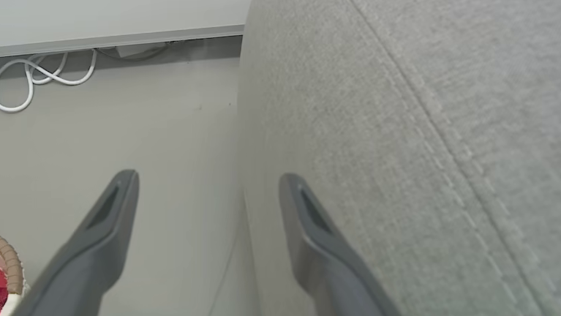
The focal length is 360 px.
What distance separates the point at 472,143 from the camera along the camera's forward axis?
0.393 feet

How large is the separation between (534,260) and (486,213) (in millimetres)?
16

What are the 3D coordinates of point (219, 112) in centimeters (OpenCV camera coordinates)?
(-10.7, -8.0, 61.9)

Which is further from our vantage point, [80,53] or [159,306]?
[80,53]

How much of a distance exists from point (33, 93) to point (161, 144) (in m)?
0.290

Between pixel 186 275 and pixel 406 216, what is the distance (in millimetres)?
361

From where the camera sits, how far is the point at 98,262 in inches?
2.84

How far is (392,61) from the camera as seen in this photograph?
153mm

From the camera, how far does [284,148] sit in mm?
202

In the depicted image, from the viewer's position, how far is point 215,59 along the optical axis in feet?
2.345

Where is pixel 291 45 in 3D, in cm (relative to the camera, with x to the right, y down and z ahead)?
(0.6, -6.5, 21.3)

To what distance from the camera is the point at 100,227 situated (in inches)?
3.04

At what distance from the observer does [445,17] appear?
6.09 inches

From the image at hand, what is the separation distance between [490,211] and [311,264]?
2.30 inches

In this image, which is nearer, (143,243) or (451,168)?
(451,168)

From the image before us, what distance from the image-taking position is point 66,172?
49.8cm

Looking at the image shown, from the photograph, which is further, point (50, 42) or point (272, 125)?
point (50, 42)

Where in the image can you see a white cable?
(31, 80)
